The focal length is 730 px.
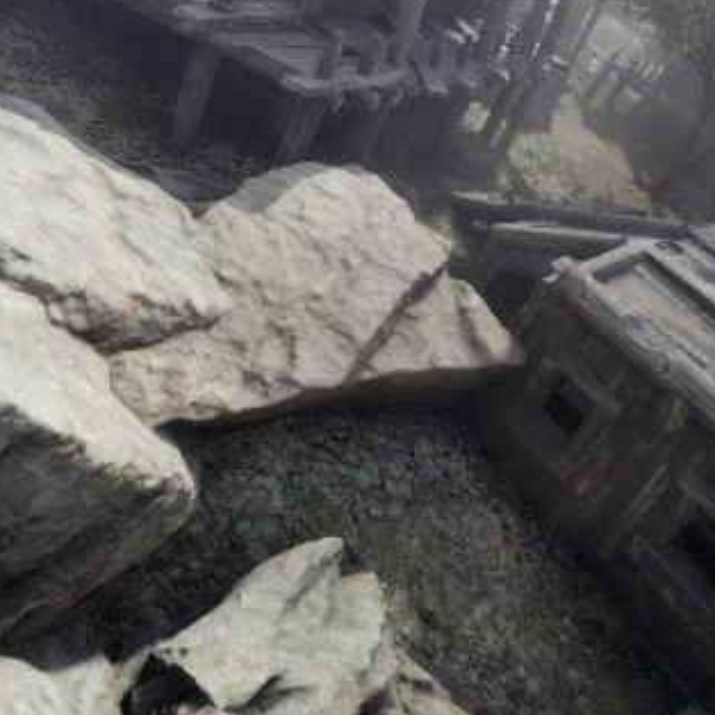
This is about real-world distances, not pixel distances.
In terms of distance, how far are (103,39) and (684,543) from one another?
13818 millimetres

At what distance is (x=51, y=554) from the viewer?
580 centimetres

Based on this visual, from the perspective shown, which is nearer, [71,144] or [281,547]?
[281,547]

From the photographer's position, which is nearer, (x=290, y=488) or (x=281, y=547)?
(x=281, y=547)

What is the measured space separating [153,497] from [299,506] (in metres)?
2.61

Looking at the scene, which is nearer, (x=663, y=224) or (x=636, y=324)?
(x=636, y=324)

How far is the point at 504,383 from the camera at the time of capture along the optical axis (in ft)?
34.0

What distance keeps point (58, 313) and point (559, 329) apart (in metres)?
6.02

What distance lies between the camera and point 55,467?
5541mm

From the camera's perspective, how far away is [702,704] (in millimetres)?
8851

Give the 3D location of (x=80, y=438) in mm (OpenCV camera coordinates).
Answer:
(-1920, 511, 5670)

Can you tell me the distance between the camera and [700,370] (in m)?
8.52

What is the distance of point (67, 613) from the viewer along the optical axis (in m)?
6.16

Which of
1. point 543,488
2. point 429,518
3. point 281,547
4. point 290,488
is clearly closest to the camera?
point 281,547

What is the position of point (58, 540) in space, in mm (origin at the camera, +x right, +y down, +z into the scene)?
(-2059, 1218, 5789)

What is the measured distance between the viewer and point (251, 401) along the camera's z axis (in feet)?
23.8

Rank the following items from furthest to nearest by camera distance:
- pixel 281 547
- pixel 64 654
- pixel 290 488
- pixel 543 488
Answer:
pixel 543 488, pixel 290 488, pixel 281 547, pixel 64 654

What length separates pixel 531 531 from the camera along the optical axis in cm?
990

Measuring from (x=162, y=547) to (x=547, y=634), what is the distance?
14.6 ft

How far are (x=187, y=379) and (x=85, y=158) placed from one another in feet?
11.6

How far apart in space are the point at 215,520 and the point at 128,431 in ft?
6.73

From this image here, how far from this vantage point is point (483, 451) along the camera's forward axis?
10704 millimetres

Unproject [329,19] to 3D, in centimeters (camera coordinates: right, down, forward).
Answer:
(-57, -668, 1363)
